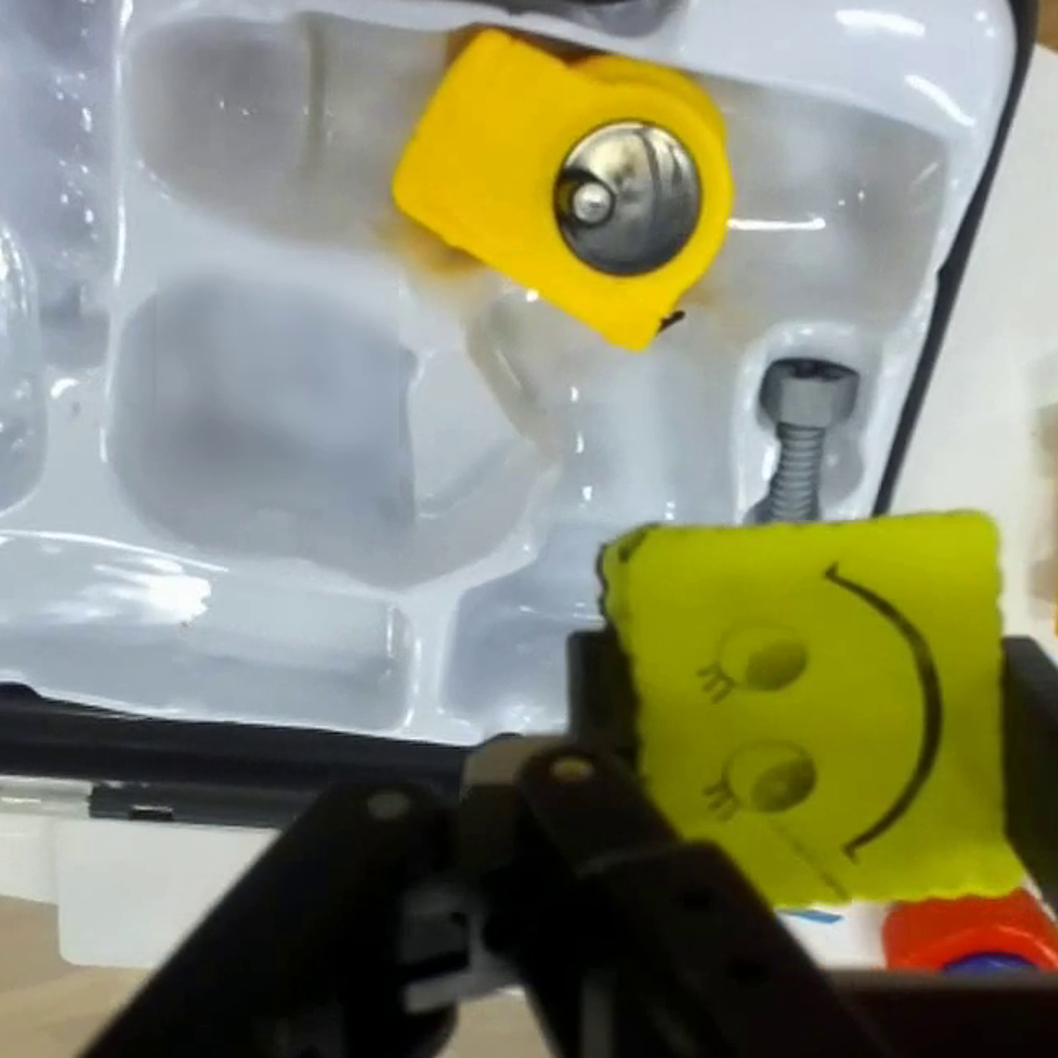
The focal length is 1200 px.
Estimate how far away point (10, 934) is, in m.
0.407
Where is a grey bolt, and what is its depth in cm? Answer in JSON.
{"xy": [811, 390], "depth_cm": 25.3}
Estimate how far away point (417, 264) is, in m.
0.250
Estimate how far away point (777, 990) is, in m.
0.086
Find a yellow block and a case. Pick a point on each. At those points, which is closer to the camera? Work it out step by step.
Yellow block: at (805, 630), depth ≈ 15.7 cm
Case: at (107, 479), depth ≈ 26.3 cm
Compare the depths: 15.7 < 26.3
Closer: yellow block
